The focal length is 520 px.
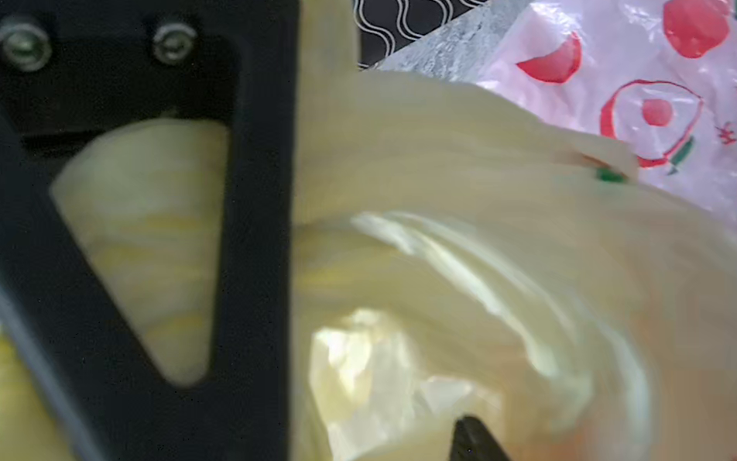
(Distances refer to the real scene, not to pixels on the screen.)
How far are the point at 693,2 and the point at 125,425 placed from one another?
448mm

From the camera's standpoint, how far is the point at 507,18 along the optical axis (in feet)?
1.667

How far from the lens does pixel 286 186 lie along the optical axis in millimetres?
72

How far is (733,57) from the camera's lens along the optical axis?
0.348 metres

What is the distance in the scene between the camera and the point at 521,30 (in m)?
0.438

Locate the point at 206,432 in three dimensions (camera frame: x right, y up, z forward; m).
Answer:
(-0.017, -0.019, 0.056)

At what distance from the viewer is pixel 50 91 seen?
6.7cm

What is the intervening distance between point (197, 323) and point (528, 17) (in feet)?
1.471

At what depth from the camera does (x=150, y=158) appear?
72 millimetres

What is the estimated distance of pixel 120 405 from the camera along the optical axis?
5.4 cm

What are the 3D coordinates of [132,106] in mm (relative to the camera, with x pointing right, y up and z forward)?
(-36, 18, 75)

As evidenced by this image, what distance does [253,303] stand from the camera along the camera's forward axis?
6.4 centimetres

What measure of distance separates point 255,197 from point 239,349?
1.9 cm

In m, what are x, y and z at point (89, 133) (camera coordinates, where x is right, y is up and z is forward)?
(-0.042, 0.014, 0.075)

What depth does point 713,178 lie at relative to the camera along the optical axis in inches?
12.83
